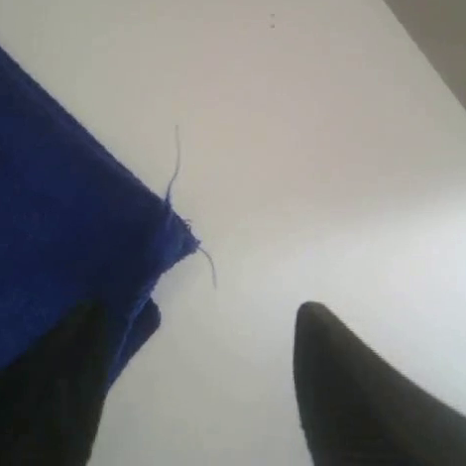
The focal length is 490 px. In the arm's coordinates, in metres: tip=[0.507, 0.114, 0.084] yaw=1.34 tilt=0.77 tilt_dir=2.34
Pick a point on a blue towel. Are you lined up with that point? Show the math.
Blue towel: at (17, 222)
Going straight down, the gripper lands at: (103, 337)
Error right in the image ≈ -0.035 m
Error up in the image ≈ 0.040 m
Image right, in the arm's axes = (cos(yaw), sin(yaw)) = (cos(1.34), sin(1.34)) = (0.229, 0.973)
Image up, in the arm's axes = (-sin(yaw), cos(yaw)) = (-0.973, 0.229)
Move = error right · image right + error up · image up = -0.035 · (0.229, 0.973) + 0.040 · (-0.973, 0.229) = (-0.047, -0.025) m
New position = tip + move = (0.507, 0.114) + (-0.047, -0.025) = (0.460, 0.089) m
Distance to move = √((-0.047)² + (-0.025)²) = 0.053 m
Lined up (within 0.02 m)? 0.053 ≥ 0.02, so no
